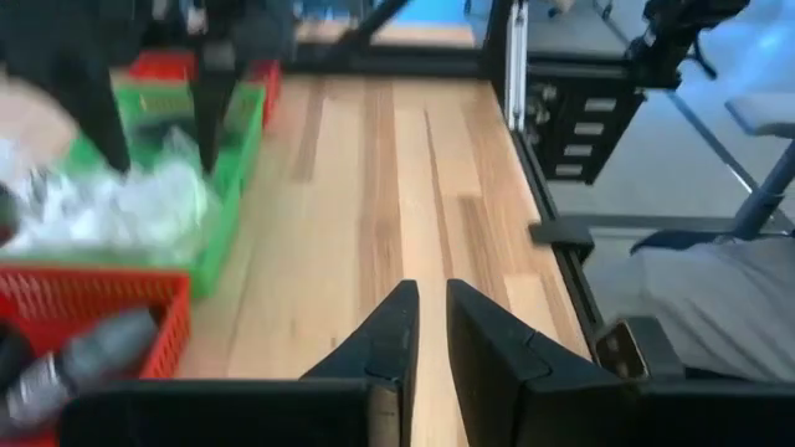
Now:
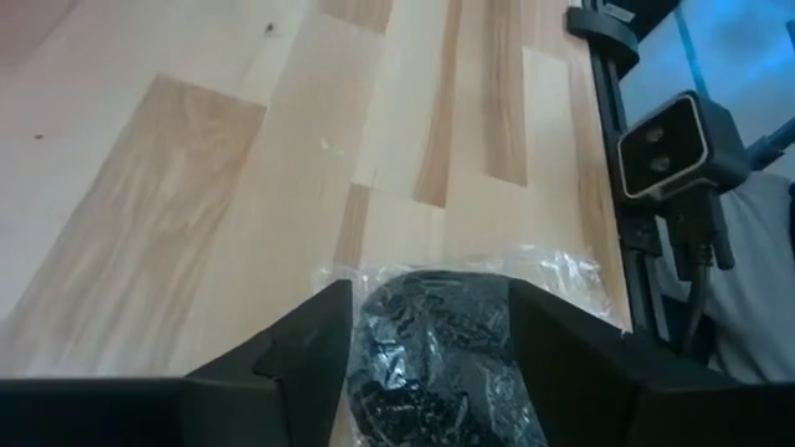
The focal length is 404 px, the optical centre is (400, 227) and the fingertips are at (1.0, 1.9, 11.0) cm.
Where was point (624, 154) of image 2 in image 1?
[599, 355]
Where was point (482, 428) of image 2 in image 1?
out of view
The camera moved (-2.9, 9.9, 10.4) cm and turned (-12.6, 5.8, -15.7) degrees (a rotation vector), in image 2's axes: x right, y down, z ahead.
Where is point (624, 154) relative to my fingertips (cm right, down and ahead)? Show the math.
Match in image 1: (599, 355)
Lens distortion: small
Without the rotation = (599, 355) rotated by (12.6, -5.8, 15.7) degrees = (516, 299)
Shift in y = 299 - 154 = 145 px
Pixels from centre = 299 - 227 = 72 px
Depth = (focal length × move down - pixels from centre × move ahead) / shift = (404 × 9.9 - 72 × 10.4) / 145 = (3999.6 - 748.8) / 145 = 3250.8 / 145 = 22.4 cm
Right of the camera ≈ 12.6 cm
Down from the camera ≈ -4.1 cm
From the fingertips = (right, down, depth) - fingertips = (12.6, -4.1, 22.4) - (1.0, 1.9, 11.0) = (11.6, -6.0, 11.4) cm
Between the fingers? no
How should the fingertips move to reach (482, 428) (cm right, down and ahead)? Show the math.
Match in image 1: out of view, so can't triangulate
Estimated depth ≈ 13.5 cm
Right of the camera = (x - centre x) × depth / focal length = (482 - 400) × 13.5 / 404 = 2.7 cm
Down from the camera = (y - centre y) × depth / focal length = (428 - 227) × 13.5 / 404 = 6.7 cm
From the fingertips = (right, down, depth) - fingertips = (2.7, 6.7, 13.5) - (1.0, 1.9, 11.0) = (1.7, 4.8, 2.5) cm
Between the fingers? no
